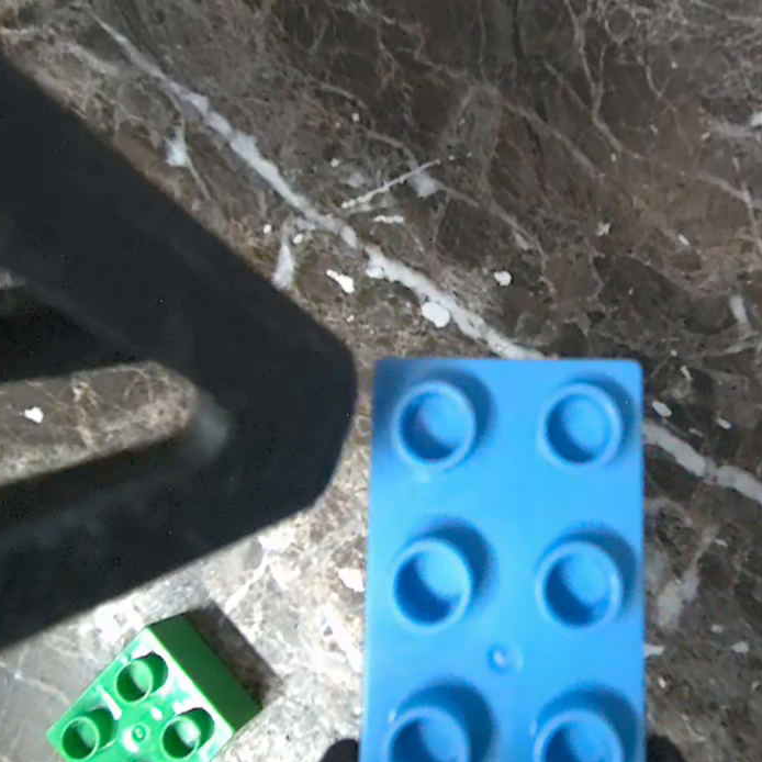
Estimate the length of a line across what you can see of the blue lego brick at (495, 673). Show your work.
Actual size ≈ 2.9 cm
Edges: (366, 673), (642, 674)
Size in pixels = √((642 - 366)² + (674 - 673)²) = 276 px
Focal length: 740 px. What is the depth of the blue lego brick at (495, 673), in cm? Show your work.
Depth = focal length · actual size / size in pixels = 740 · 2.9 / 276 = 7.8 cm
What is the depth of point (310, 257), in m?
0.21
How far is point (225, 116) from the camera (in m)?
0.22
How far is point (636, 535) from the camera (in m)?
0.08
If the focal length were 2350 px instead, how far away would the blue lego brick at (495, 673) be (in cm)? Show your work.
Depth = focal length · actual size / size in pixels = 2350 · 2.9 / 276 = 24.7 cm
